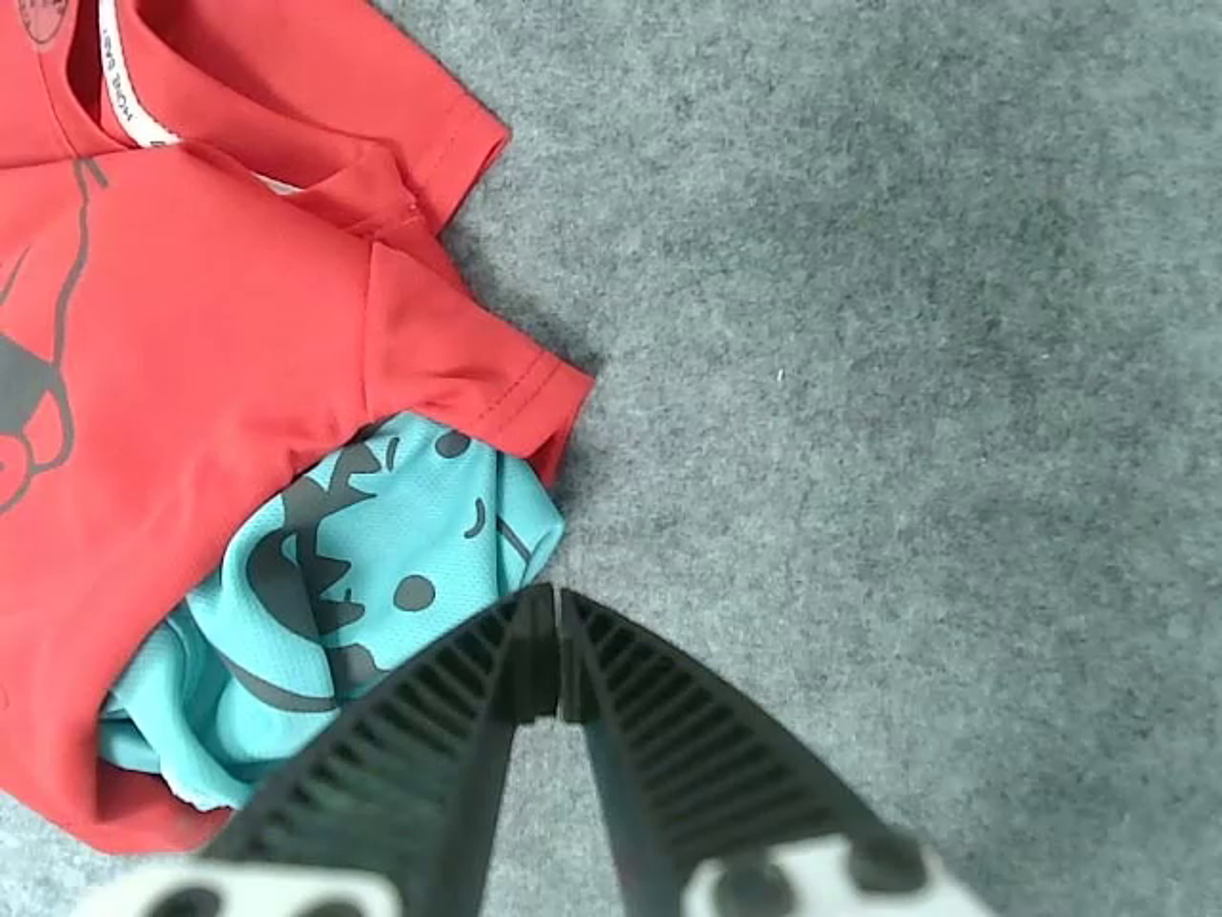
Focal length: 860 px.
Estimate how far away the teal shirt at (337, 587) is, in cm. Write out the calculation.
Physical size ≈ 12.4 cm
Endpoints: (112, 764), (508, 455)
Size in pixels = √((508 - 112)² + (764 - 455)²) = 502 px
Distance = focal length · physical size / size in pixels = 860 · 12.4 / 502 = 21.2 cm
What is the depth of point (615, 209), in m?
0.24
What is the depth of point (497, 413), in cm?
21.9
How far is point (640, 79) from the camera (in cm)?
24.0
